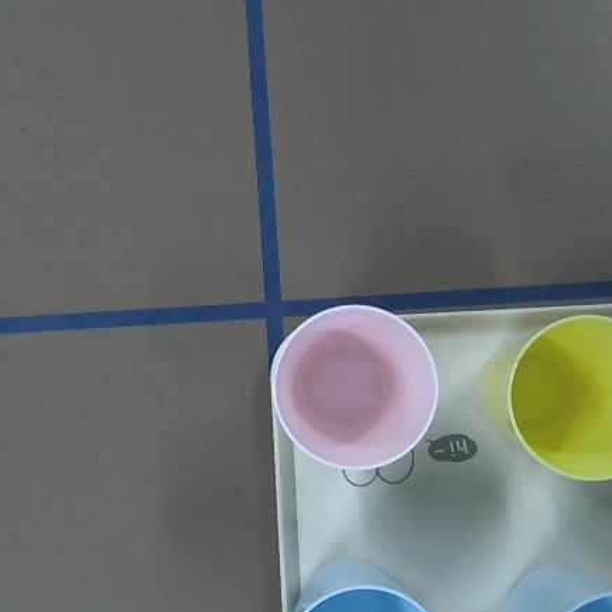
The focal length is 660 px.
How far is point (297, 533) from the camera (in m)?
0.380
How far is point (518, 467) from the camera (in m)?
0.382
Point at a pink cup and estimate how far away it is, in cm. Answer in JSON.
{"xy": [355, 382], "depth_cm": 38.3}
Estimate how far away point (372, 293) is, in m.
0.393
